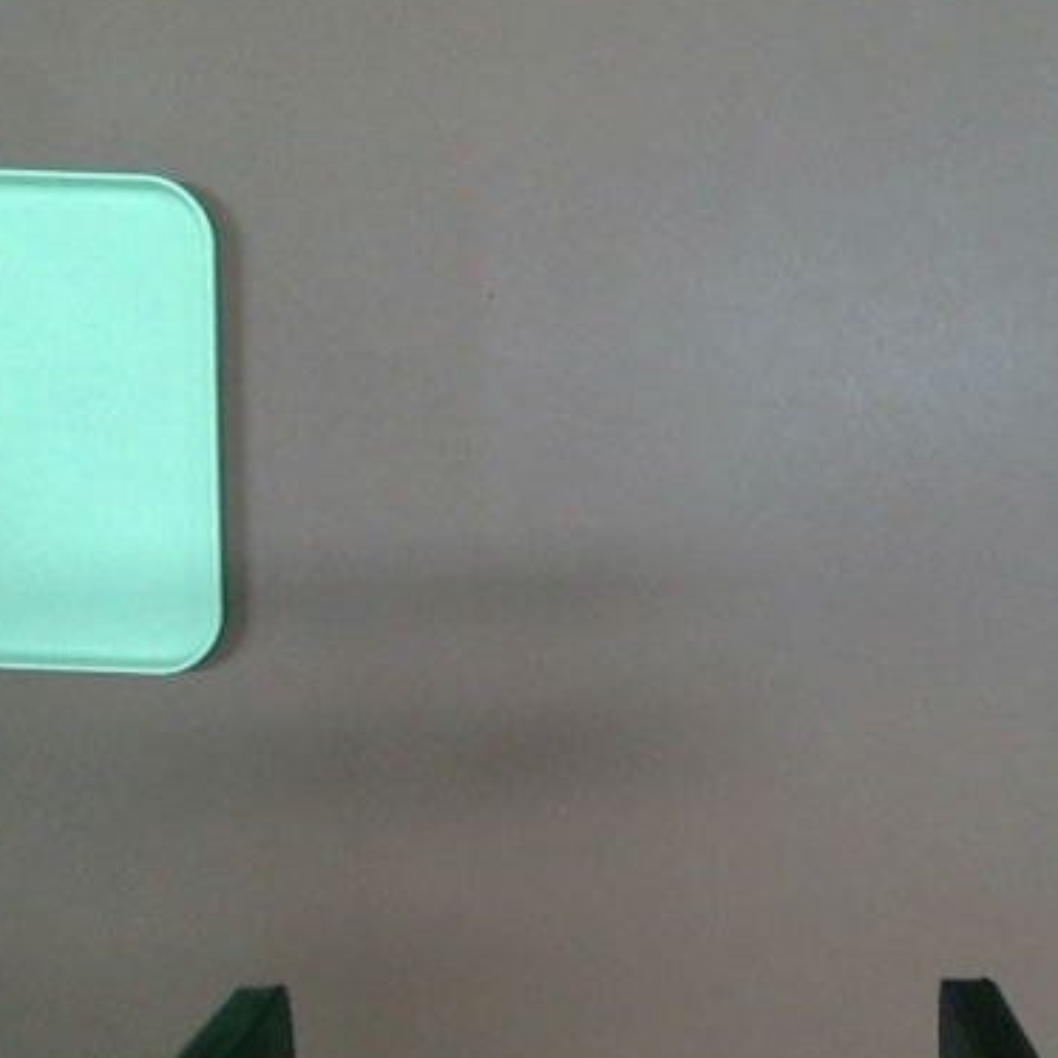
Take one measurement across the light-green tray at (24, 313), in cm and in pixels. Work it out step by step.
True span ~ 26.8 cm
Edge pixels: (0, 171), (0, 665)
Span in the image = 665 - 171 = 494 px
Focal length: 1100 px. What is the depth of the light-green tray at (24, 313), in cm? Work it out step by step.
Depth = focal length * true span / span in the image = 1100 * 26.8 / 494 = 59.7 cm
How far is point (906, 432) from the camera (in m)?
0.592
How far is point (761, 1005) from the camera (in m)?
0.642
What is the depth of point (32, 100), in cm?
57.1
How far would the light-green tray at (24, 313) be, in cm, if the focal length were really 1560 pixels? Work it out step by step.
Depth = focal length * true span / span in the image = 1560 * 26.8 / 494 = 84.6 cm
